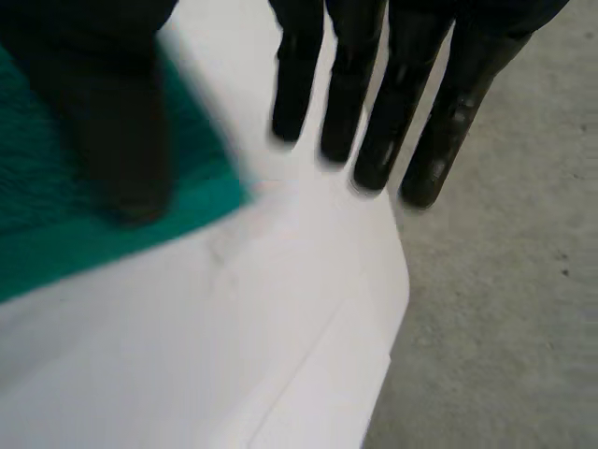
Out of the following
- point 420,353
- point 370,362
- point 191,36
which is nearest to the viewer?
point 191,36

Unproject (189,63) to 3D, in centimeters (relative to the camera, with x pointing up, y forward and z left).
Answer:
(9.8, 22.6, 6.6)

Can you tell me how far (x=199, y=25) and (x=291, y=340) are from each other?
22.8cm

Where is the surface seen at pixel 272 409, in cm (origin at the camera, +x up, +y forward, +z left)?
(-12.4, 24.3, 1.6)

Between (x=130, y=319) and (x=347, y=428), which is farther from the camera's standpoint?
(x=347, y=428)

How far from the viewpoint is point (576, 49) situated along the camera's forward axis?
0.410 m

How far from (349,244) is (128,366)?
0.273 metres

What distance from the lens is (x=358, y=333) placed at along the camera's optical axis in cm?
38.0

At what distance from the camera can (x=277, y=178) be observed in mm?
294

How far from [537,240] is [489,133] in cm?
16.1

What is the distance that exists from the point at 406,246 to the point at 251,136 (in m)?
0.388

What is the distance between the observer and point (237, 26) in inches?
10.98

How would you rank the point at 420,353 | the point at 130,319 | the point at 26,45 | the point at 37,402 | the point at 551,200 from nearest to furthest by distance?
the point at 26,45, the point at 37,402, the point at 130,319, the point at 551,200, the point at 420,353

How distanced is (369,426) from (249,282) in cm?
66.5

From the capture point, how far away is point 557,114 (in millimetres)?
438

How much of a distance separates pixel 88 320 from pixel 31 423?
0.039 metres

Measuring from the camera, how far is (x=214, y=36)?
0.252 m

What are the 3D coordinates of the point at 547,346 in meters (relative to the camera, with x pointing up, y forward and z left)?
(-0.184, 0.535, -0.369)

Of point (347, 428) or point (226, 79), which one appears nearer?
point (226, 79)

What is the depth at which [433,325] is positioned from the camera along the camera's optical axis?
2.000ft

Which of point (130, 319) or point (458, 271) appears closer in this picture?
point (130, 319)

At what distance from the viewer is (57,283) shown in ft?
0.474

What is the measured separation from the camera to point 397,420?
714mm
